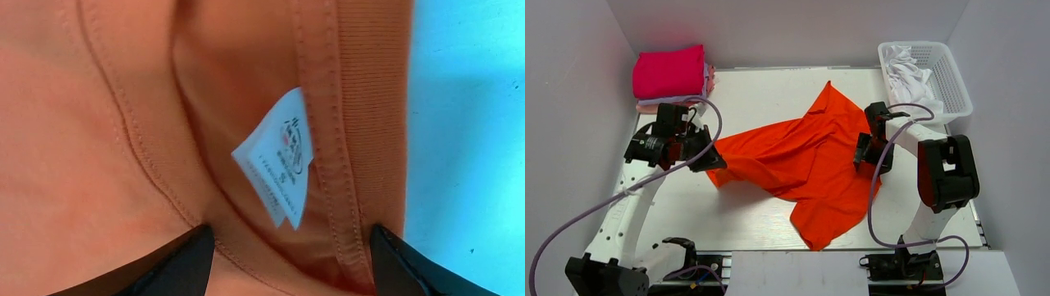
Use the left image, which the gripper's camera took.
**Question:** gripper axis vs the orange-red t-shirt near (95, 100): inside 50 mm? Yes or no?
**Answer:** no

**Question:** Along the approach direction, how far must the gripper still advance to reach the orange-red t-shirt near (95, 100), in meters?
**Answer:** 0.013

